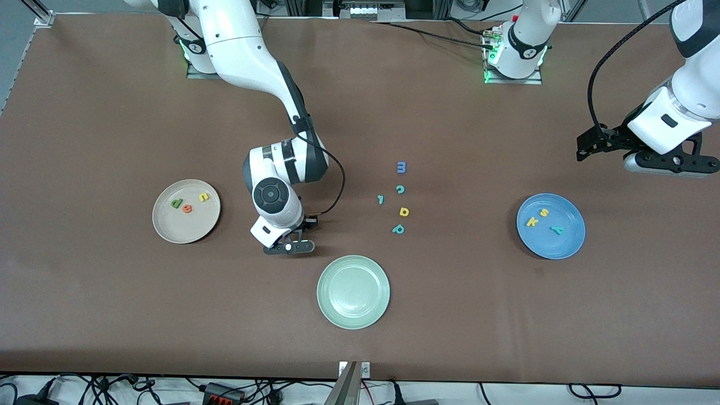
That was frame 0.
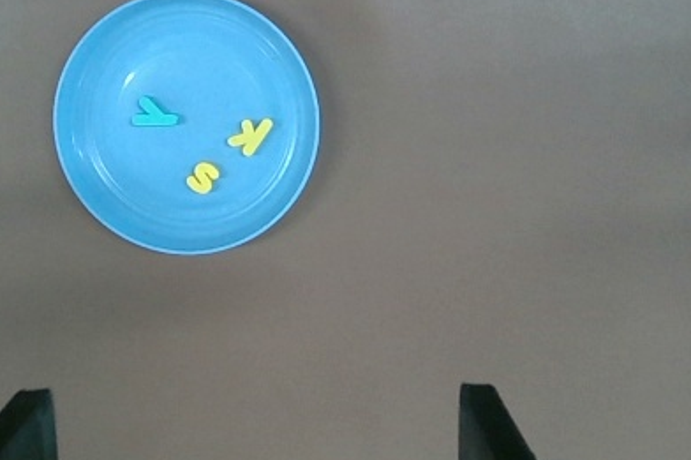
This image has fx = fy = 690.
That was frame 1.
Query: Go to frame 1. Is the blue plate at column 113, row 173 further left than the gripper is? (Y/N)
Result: Y.
